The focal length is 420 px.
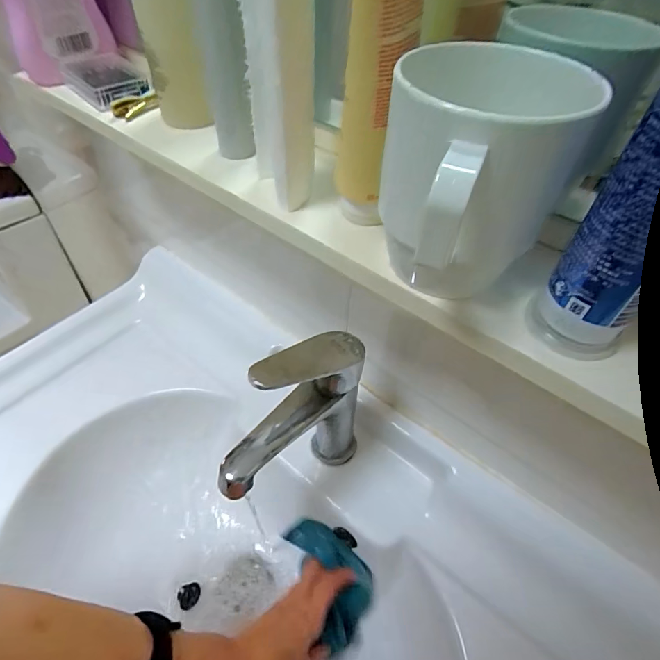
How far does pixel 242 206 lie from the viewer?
0.944 feet

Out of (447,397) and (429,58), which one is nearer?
(429,58)

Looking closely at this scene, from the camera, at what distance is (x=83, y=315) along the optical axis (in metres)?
0.628

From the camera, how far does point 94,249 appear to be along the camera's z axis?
3.760ft

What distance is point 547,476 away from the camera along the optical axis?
0.419 meters

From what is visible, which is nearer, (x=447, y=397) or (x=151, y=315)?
(x=447, y=397)

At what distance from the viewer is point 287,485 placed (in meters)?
0.515

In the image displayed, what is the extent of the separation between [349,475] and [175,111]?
16.47 inches

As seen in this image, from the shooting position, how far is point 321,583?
0.426 metres

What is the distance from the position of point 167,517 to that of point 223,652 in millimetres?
241

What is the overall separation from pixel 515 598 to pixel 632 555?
114 mm

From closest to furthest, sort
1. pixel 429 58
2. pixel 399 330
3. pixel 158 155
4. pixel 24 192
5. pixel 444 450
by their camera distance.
pixel 429 58
pixel 158 155
pixel 399 330
pixel 444 450
pixel 24 192

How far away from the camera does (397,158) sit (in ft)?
0.601

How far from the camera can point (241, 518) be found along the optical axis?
573 millimetres

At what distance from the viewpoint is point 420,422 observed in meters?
0.474

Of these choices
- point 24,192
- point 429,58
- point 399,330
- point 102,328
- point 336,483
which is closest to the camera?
point 429,58

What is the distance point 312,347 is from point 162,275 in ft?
1.312

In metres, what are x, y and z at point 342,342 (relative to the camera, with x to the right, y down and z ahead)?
(0.011, 0.011, 0.372)

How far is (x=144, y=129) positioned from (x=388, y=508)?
0.448 meters

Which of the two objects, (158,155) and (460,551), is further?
(460,551)

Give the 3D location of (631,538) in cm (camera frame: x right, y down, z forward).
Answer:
(27.5, 19.0, 38.6)

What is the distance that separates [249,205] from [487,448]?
0.339 m

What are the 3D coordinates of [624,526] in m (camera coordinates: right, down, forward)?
(0.272, 0.182, 0.390)
